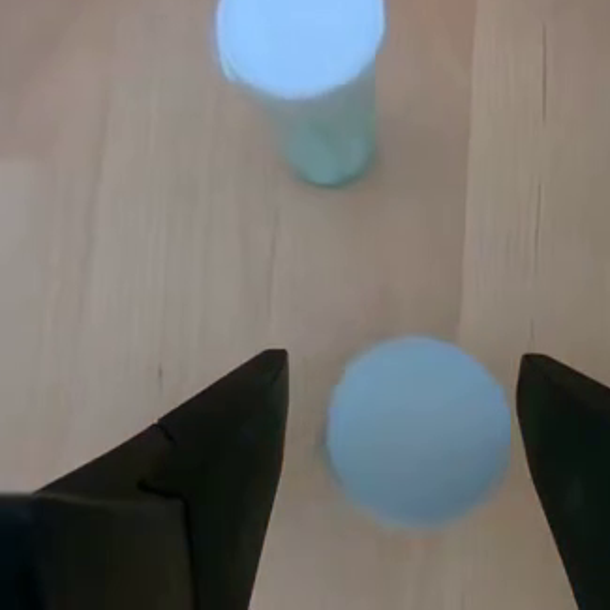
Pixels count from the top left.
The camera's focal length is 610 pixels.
1. How far is the fingertip position from the small bottle at (415,430) (centimetres)? A rough figure will do.
Looks like 2 centimetres.
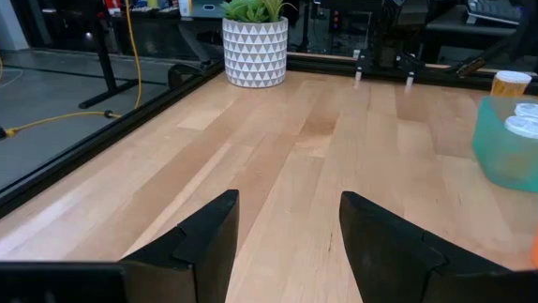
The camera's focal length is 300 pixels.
2. How far is the fingertip position from the teal tray at (515,155) (centimetres)? A rough figure will do.
Looks like 34 centimetres.
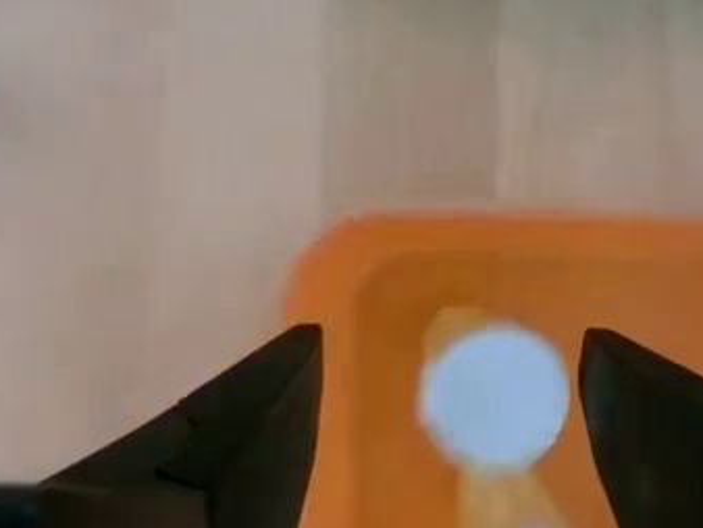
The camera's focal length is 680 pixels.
3. How far is the fingertip position from the orange bin at (348,281) (centimetres)? A rough figure will do.
Looks like 8 centimetres.
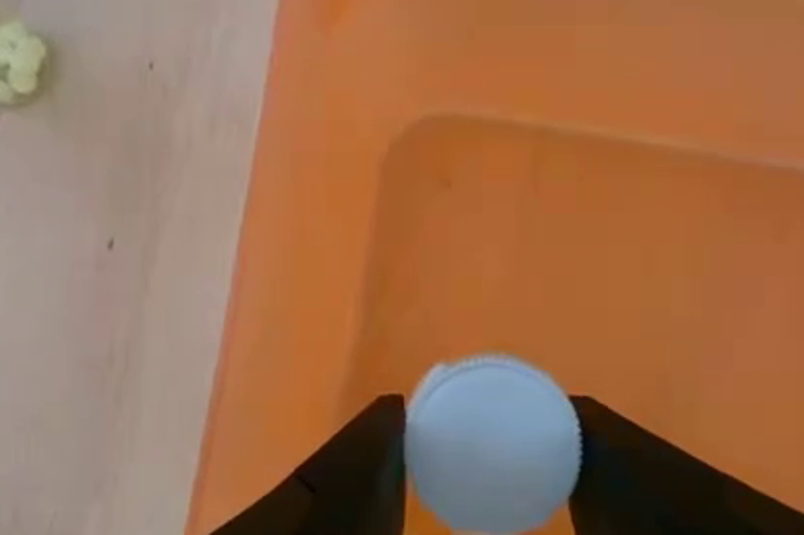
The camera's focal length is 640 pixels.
4. How far is the fingertip position from the orange tray at (322,196) (centimetres)? A rough figure will do.
Looks like 8 centimetres.
